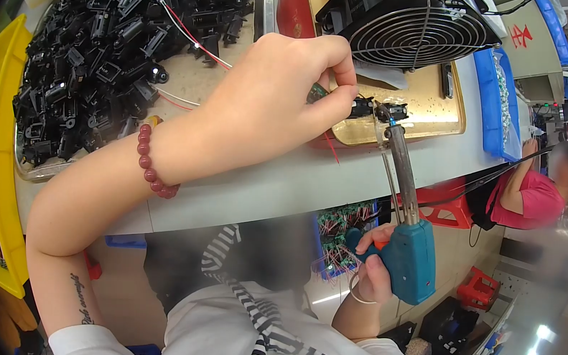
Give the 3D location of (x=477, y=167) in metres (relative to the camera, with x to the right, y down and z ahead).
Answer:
(0.421, -0.019, 0.347)

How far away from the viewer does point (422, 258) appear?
14.5 centimetres

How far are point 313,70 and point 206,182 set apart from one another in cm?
14.9

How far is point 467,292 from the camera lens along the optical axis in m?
1.738

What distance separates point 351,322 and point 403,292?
17.3cm

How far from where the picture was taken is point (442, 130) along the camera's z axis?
21.8cm

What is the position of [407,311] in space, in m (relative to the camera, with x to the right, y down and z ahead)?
(1.092, 1.231, 1.503)

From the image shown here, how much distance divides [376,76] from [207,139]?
156 mm

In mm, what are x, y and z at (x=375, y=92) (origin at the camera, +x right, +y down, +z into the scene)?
(85, -80, 184)

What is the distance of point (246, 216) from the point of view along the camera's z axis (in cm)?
21.3

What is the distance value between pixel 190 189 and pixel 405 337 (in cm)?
226.8

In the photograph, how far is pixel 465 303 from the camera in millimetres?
1743

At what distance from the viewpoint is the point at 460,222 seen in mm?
889

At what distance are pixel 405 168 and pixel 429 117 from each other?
0.117 m

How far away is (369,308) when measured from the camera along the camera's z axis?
0.936 ft

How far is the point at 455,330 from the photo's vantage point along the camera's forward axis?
1.530 meters

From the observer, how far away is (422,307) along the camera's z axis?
5.241 feet
